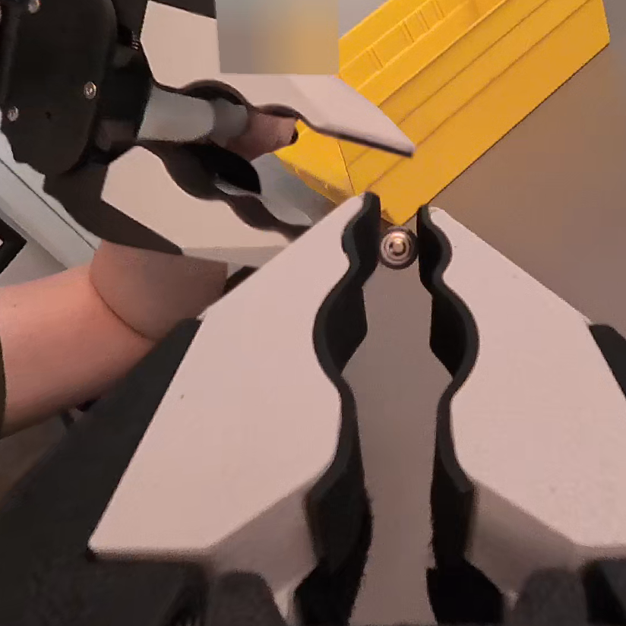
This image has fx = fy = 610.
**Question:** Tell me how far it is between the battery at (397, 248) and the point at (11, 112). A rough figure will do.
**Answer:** 178 mm

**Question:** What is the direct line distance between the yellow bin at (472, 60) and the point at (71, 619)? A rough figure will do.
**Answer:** 462 mm

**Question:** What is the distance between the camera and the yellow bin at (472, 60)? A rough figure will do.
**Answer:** 441 mm

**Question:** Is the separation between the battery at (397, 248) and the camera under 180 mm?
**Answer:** yes

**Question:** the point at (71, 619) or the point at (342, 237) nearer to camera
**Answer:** the point at (71, 619)

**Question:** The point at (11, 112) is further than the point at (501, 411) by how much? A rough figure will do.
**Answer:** 163 mm

